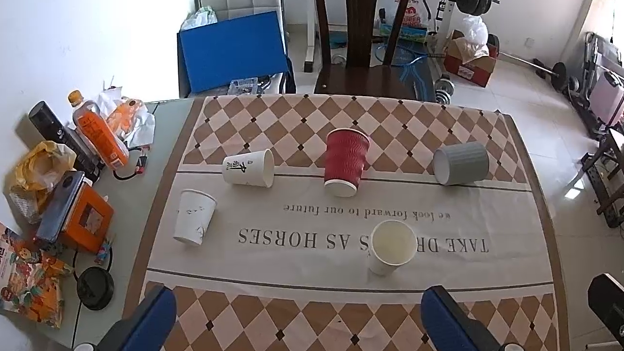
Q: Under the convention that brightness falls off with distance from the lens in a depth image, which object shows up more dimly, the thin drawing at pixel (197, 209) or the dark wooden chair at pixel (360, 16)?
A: The dark wooden chair
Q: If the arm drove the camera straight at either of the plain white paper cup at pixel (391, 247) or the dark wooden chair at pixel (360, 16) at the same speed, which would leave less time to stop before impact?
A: The plain white paper cup
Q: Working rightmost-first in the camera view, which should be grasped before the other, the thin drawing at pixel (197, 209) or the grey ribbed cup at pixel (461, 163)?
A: The grey ribbed cup
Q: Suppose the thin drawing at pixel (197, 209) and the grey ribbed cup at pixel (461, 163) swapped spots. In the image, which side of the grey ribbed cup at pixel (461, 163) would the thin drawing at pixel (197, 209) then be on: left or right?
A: Right
